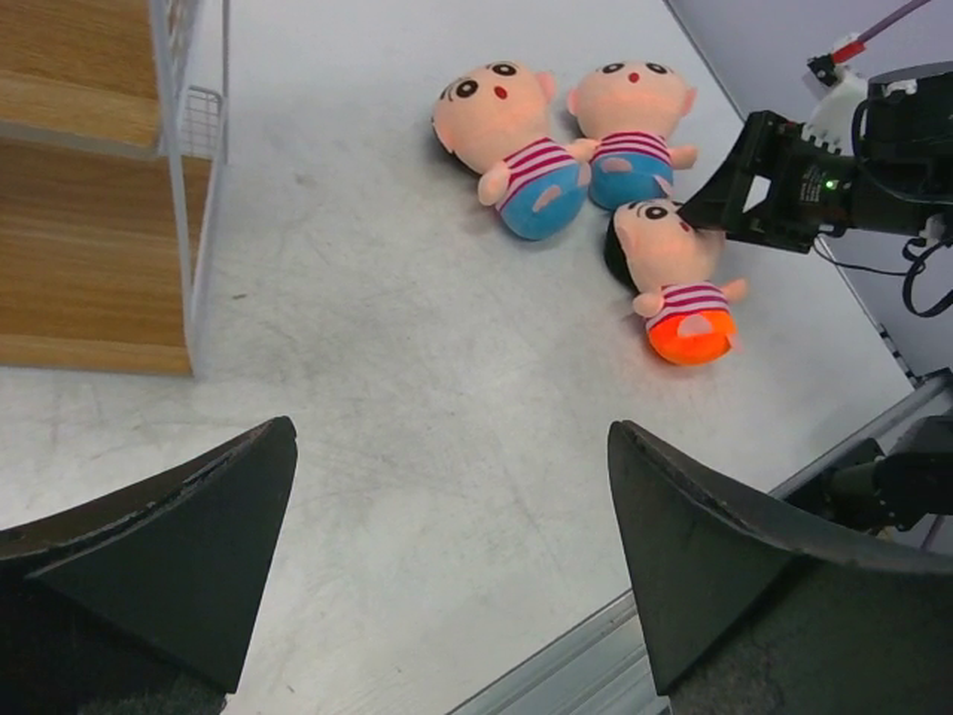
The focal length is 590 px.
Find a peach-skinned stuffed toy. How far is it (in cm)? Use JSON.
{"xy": [492, 115], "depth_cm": 51.3}
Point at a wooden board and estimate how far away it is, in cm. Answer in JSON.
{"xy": [91, 291], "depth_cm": 40.8}
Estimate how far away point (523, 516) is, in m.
0.477
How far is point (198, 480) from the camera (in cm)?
10.0
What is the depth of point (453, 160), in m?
0.586
